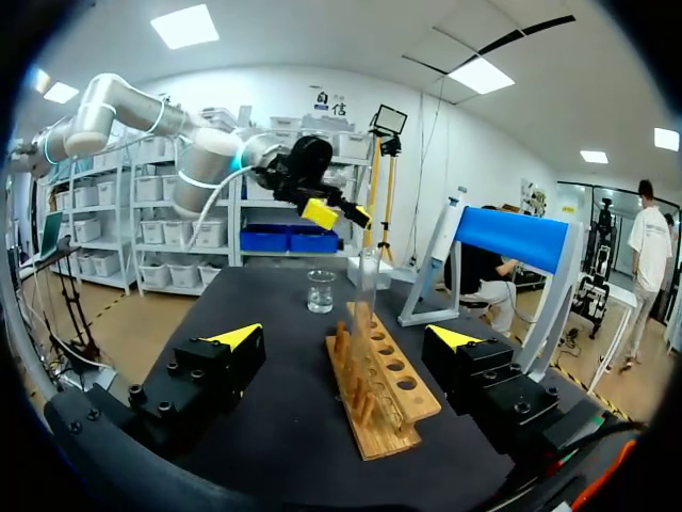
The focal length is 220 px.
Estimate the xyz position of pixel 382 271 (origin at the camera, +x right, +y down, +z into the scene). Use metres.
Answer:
(0.105, 0.065, 0.643)

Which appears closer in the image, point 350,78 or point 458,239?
point 458,239

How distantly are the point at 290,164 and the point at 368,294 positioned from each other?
0.23 m

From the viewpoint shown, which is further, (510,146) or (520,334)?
(510,146)

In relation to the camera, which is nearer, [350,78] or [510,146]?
[350,78]

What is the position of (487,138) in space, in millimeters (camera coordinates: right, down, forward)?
(2271, -1771, 2752)

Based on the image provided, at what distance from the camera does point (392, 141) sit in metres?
1.95

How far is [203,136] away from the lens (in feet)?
1.02

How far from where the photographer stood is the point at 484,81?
1.63 metres

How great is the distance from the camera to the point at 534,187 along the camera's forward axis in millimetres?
3254

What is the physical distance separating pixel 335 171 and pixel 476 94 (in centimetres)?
226.9

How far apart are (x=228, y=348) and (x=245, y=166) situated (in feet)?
1.31

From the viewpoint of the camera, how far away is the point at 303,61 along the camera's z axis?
6.184 feet

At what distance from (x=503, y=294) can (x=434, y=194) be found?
5.460ft

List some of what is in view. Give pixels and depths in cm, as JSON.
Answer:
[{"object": "rack", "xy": [384, 373], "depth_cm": 20.9}]

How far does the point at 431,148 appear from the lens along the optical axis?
100.92 inches

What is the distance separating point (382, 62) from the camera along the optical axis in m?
1.84

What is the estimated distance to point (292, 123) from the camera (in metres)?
1.75
